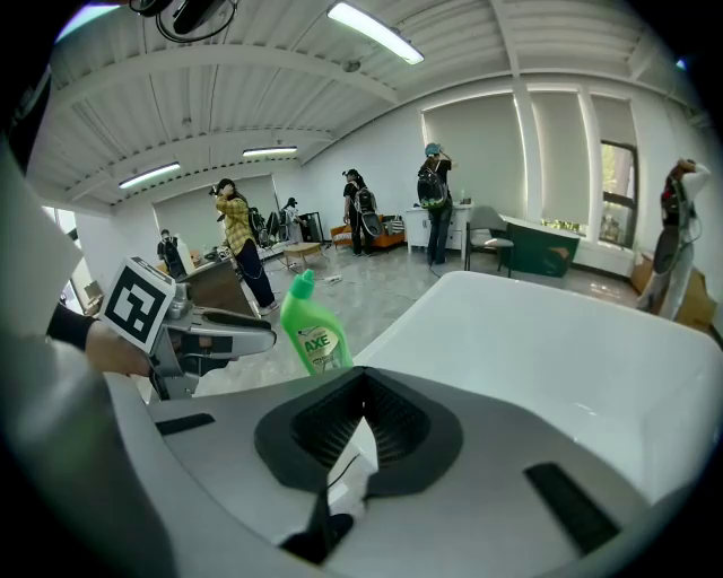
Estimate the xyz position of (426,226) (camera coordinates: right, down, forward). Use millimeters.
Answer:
(940, -905, 2411)

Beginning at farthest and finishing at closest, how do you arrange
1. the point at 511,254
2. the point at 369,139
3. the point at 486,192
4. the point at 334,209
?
the point at 334,209 → the point at 369,139 → the point at 486,192 → the point at 511,254

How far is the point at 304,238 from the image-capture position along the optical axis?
4606mm

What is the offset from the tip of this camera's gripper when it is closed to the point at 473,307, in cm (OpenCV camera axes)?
(35.4, 1.5, 37.7)

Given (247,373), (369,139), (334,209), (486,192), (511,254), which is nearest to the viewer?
(247,373)

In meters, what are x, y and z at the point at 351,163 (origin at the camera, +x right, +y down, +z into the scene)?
(-0.275, -2.763, 3.334)

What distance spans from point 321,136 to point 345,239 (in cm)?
240.0

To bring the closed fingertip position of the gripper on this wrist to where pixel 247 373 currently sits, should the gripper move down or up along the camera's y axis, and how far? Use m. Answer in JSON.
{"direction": "down", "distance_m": 0.566}

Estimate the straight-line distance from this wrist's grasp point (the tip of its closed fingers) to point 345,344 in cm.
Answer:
17.9

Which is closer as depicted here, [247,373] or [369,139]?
[247,373]

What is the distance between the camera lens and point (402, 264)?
7.846ft

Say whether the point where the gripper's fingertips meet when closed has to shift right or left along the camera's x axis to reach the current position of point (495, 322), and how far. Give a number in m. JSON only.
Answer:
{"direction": "right", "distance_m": 0.388}

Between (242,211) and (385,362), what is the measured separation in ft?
5.91

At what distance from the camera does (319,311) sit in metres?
0.24

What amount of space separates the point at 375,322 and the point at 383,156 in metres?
3.17

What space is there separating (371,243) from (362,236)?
0.856ft

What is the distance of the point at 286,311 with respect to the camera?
8.65 inches

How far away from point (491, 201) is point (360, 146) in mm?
2768

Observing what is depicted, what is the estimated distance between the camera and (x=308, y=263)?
10.633ft

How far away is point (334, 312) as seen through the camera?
156.0cm

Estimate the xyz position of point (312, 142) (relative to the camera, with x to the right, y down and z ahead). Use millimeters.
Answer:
(-1297, -3596, 3429)

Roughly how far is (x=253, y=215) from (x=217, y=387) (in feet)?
5.25

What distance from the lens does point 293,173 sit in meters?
4.31

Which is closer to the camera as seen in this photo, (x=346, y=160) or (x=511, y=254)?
(x=511, y=254)

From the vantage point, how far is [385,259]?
270.9 cm

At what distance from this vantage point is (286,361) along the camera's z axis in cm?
108.2

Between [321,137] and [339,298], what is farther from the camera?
[321,137]
